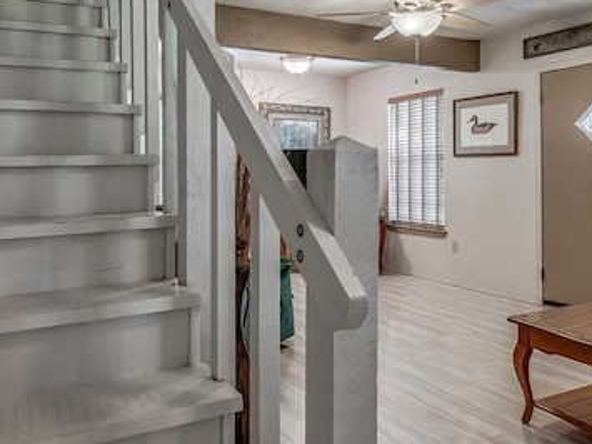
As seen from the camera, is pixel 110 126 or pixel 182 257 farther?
pixel 110 126

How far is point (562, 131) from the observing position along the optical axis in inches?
189

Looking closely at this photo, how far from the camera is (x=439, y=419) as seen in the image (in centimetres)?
279

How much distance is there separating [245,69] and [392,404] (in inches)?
186

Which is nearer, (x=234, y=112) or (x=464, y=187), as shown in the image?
(x=234, y=112)

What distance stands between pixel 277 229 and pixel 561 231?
14.8ft

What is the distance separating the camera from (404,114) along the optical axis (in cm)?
662

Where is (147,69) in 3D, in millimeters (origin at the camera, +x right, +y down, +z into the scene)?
(-571, -587, 2105)

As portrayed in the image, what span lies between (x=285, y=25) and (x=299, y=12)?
15 cm

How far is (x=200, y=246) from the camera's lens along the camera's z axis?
1.48 m

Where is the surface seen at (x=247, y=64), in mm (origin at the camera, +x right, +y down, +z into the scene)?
(-572, -1853, 6487)

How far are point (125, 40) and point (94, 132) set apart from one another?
0.58 metres

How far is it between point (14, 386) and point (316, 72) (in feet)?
20.9

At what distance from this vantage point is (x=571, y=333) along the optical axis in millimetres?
2571

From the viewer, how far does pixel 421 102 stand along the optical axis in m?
6.35

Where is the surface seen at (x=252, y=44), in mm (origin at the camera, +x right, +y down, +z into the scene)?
(-346, -1406, 4359)

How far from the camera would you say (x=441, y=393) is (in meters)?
3.11

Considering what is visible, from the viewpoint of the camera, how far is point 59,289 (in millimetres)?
1488

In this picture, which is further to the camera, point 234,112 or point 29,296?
point 29,296

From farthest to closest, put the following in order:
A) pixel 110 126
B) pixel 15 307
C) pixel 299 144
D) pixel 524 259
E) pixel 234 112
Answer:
pixel 299 144 → pixel 524 259 → pixel 110 126 → pixel 15 307 → pixel 234 112

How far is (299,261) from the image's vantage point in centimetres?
80

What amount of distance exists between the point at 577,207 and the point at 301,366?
9.04 ft

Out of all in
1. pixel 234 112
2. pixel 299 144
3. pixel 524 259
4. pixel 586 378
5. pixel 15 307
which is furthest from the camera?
pixel 299 144
